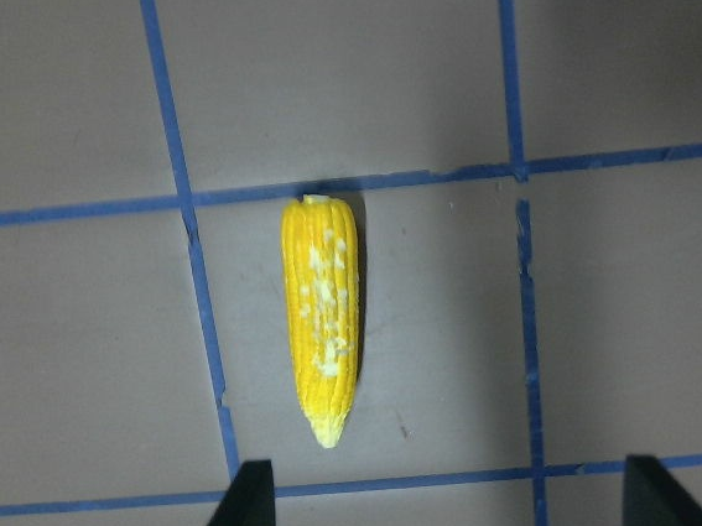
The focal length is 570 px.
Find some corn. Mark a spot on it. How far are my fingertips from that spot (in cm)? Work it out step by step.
Where the fingertips would meet: at (444, 471), depth ~ 16.0 cm
Corn: at (317, 225), depth ~ 36.7 cm
Ahead = object depth - fingertip depth = 36.7 - 16.0 = 20.7 cm
Right of the fingertips ~ -6.5 cm
Down from the fingertips ~ -8.3 cm
Total distance = sqrt(ahead**2 + right**2 + down**2) = sqrt(20.7**2 + (-6.5)**2 + (-8.3)**2) = 23.2 cm
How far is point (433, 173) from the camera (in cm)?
40.3
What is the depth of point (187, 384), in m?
0.44
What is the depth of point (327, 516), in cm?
46.6
